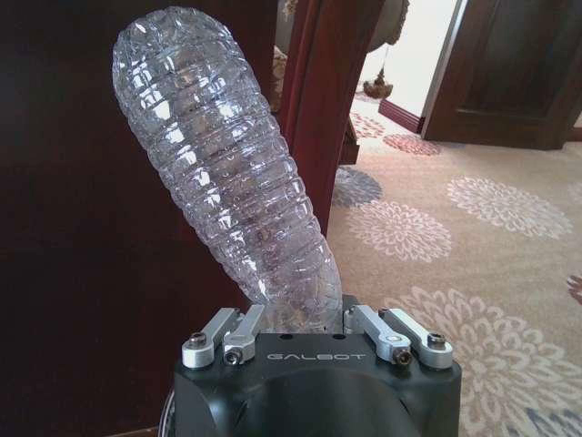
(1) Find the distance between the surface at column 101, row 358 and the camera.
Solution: roughly 56 cm
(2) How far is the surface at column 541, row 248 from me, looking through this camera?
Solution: roughly 110 cm
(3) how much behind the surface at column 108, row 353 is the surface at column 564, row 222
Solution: roughly 70 cm
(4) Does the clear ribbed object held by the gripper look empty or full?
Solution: It looks empty.
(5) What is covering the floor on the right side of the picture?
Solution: It is a beige carpet with a flower-like pattern.
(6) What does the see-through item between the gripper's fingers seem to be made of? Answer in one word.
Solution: Plastic
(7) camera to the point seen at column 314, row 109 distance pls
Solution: roughly 36 cm
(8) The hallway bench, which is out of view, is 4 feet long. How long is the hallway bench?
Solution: The hallway bench is 4 feet long.
